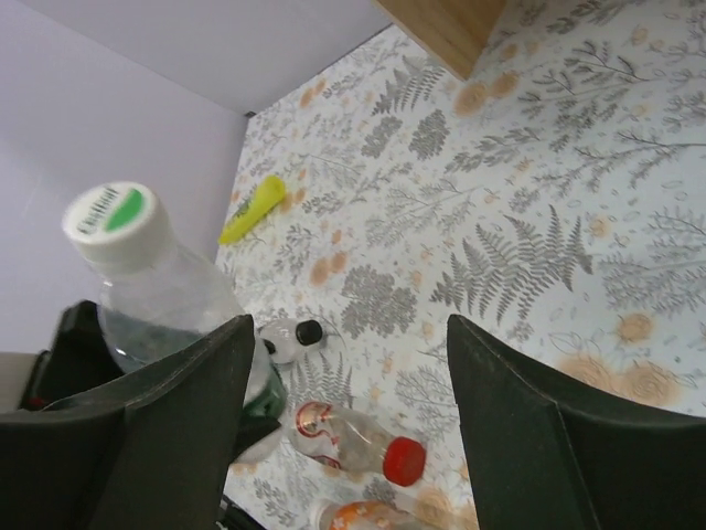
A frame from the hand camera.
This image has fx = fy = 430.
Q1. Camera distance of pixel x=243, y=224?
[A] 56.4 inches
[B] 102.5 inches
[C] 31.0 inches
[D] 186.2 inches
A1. C

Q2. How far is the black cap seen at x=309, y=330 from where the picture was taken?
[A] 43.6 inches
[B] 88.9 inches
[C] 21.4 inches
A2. C

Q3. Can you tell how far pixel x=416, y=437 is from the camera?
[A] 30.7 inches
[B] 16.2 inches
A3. B

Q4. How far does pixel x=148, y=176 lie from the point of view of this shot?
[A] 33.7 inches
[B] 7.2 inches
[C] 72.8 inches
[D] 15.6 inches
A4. A

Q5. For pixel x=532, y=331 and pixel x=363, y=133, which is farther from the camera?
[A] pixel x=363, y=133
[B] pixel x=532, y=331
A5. A

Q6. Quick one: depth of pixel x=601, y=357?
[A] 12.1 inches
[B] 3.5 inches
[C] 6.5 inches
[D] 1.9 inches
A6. A

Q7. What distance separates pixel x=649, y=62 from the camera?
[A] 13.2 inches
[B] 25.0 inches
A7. A

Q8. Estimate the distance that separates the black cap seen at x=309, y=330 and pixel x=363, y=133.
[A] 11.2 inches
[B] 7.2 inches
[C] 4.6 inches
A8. A

